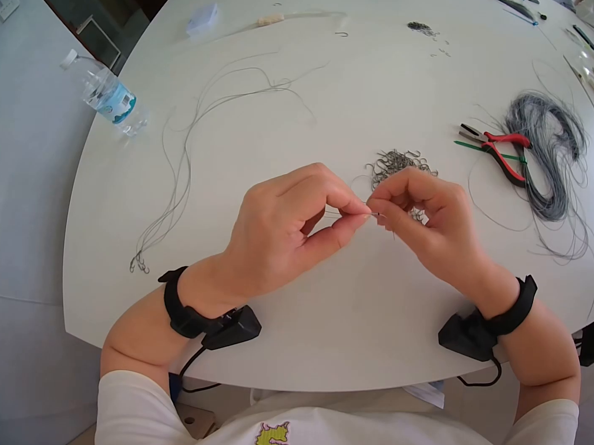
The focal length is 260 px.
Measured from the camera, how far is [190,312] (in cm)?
20.4

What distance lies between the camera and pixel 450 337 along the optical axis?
0.200m

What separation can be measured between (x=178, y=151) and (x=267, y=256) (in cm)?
27.4

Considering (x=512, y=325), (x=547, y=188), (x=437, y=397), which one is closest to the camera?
(x=512, y=325)

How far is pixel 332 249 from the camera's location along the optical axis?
183 millimetres

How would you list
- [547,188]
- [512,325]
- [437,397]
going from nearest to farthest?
[512,325] → [547,188] → [437,397]

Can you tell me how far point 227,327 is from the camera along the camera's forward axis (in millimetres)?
240

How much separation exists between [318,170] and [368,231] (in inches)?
5.62

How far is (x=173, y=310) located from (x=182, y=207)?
6.37 inches

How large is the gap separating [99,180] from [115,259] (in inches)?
6.90

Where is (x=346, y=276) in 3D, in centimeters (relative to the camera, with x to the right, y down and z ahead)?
(5.8, 6.4, 29.4)

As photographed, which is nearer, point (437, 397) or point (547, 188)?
point (547, 188)

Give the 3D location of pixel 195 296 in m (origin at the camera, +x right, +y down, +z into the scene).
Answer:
(-0.087, 0.062, 0.201)

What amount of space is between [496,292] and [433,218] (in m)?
0.092

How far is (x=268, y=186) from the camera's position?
0.176m

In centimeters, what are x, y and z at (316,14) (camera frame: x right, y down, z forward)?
(2.8, -40.1, 37.5)

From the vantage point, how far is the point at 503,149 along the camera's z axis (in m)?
0.250

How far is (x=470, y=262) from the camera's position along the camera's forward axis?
0.170 metres

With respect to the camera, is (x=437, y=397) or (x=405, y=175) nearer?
(x=405, y=175)

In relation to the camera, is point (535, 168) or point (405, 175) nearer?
point (405, 175)

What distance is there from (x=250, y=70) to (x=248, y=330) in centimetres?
37.2

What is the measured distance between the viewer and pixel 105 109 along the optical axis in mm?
286

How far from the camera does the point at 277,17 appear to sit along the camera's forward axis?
0.396 m
